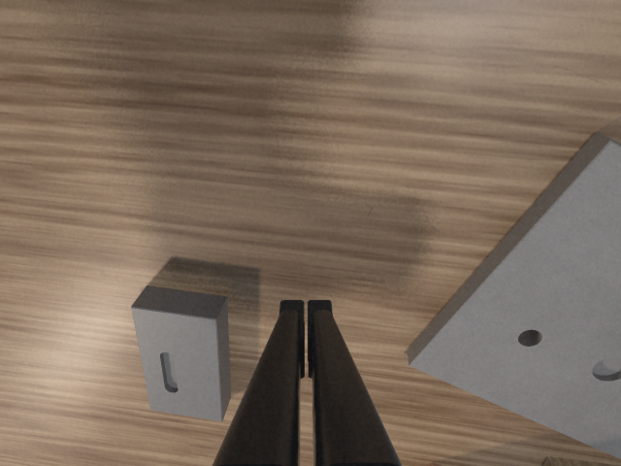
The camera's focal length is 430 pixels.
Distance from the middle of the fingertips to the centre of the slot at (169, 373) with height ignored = 129 millimetres
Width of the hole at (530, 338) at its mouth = 10 millimetres
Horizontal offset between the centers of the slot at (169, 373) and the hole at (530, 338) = 184 millimetres
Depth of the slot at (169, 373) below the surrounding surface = 3 millimetres
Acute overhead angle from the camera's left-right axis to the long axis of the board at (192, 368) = 86 degrees
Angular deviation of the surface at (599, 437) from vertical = 90 degrees
